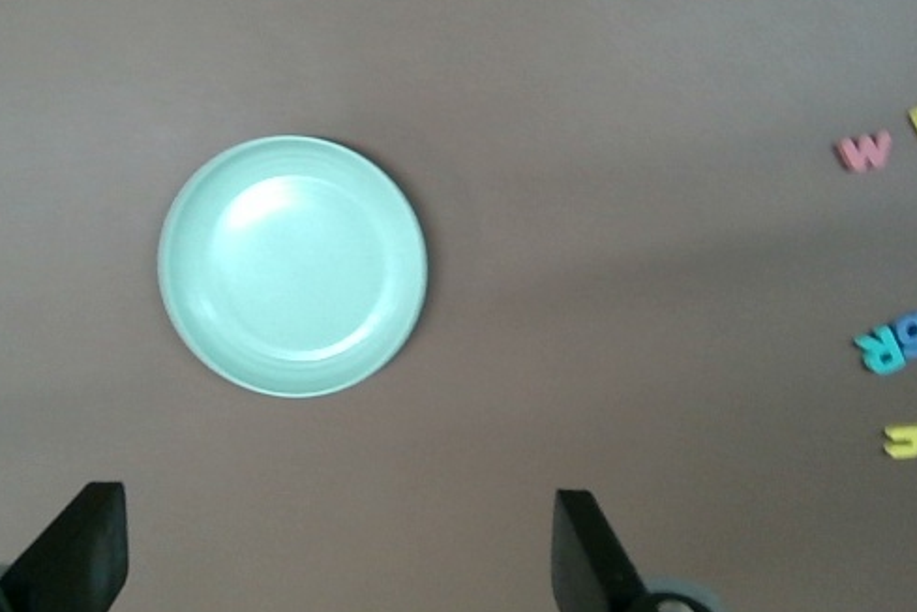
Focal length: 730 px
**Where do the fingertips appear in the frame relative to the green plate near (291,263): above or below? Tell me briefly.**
In the frame, the fingertips are below the green plate near (291,263).

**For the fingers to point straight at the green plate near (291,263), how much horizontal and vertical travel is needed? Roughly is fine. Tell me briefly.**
I'd say 0.06 m to the left and 0.02 m up.

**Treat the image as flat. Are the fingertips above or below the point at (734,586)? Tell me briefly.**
The fingertips appear above the point at (734,586) in the image.

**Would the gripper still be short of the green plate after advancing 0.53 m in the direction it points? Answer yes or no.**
No.

